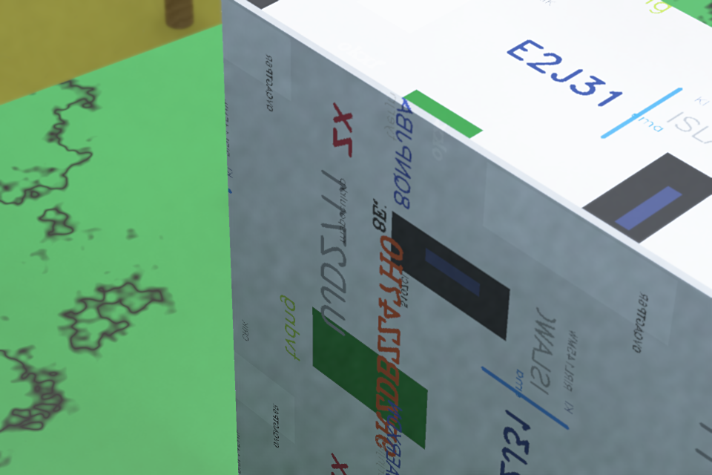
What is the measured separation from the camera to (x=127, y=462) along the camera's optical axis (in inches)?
22.98

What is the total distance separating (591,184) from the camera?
331 millimetres

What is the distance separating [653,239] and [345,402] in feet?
0.337

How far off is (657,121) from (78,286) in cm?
32.7

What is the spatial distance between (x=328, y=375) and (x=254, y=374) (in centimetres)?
2.7

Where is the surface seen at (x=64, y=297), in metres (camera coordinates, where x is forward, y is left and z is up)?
(0.636, 0.089, -0.018)

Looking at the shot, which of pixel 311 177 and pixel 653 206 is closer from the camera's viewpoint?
pixel 653 206

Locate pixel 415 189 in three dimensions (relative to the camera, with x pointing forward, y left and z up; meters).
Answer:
(0.356, -0.010, 0.008)

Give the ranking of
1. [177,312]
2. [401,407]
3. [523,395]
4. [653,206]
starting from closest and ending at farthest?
1. [653,206]
2. [523,395]
3. [401,407]
4. [177,312]

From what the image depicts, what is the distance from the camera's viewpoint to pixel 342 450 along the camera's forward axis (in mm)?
416

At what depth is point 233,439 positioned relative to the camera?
59.1 centimetres

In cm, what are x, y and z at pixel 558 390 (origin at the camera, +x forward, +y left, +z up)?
(35.2, -3.4, -2.6)

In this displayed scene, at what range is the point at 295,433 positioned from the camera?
1.401 ft

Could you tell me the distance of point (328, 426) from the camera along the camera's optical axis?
1.364 ft

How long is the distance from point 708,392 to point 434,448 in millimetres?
80

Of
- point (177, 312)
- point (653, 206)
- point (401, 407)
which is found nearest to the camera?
point (653, 206)

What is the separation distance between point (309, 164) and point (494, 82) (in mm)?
43

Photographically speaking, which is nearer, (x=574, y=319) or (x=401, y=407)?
(x=574, y=319)

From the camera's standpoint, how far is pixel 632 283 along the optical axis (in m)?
0.324

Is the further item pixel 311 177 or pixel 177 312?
pixel 177 312

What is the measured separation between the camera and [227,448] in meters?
0.588

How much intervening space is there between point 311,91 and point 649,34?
0.060m

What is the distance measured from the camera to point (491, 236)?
346mm
